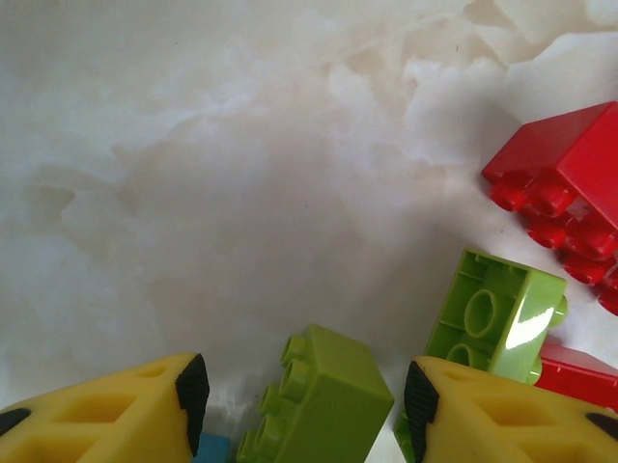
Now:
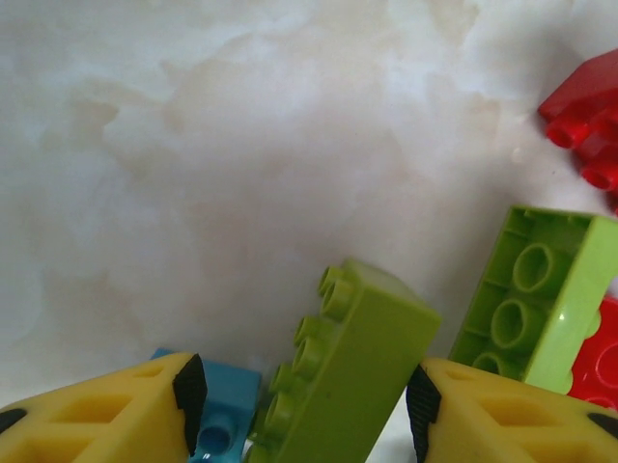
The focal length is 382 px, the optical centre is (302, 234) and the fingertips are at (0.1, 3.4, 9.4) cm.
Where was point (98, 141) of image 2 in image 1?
[58, 225]
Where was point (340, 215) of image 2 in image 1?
[295, 284]
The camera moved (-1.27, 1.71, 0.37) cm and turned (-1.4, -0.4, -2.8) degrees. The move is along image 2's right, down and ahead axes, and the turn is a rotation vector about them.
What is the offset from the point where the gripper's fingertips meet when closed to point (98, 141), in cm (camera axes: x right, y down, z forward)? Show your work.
Match in image 1: (58, 225)
Lens distortion: small
Without the rotation = (58, 225) rotated by (1.4, 0.4, 2.8) degrees = (62, 204)
Parallax in y = 204 − 141 = 63 px
Pixels from centre = 204 − 234 = -30 px
Depth = (focal length × move down − pixels from centre × move ahead) ÷ parallax = (382 × 1.71 − (-30) × 0.37) ÷ 63 = (653.22 − (-11.1)) ÷ 63 = 664.32 ÷ 63 = 10.5 cm
Right of the camera = (x − centre x) × depth ÷ focal length = (98 − 302) × 10.5 ÷ 382 = -5.6 cm
Down from the camera = (y − centre y) × depth ÷ focal length = (141 − 234) × 10.5 ÷ 382 = -2.6 cm
From the fingertips = (right, down, depth) − fingertips = (-5.6, -2.6, 10.5) − (0.1, 3.4, 9.4) = (-5.7, -6.0, 1.1) cm
Between the fingers? no
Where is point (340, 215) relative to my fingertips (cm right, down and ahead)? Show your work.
Match in image 1: (295, 284)
Lens distortion: small
Without the rotation = (295, 284) rotated by (1.4, 0.4, 2.8) degrees = (295, 274)
Parallax in y = 274 − 215 = 59 px
Pixels from centre = 274 − 234 = 40 px
Depth = (focal length × move down − pixels from centre × move ahead) ÷ parallax = (382 × 1.71 − 40 × 0.37) ÷ 59 = (653.22 − 14.8) ÷ 59 = 638.42 ÷ 59 = 10.8 cm
Right of the camera = (x − centre x) × depth ÷ focal length = (340 − 302) × 10.8 ÷ 382 = 1.1 cm
Down from the camera = (y − centre y) × depth ÷ focal length = (215 − 234) × 10.8 ÷ 382 = -0.5 cm
From the fingertips = (right, down, depth) − fingertips = (1.1, -0.5, 10.8) − (0.1, 3.4, 9.4) = (1.0, -3.9, 1.4) cm
Between the fingers? no
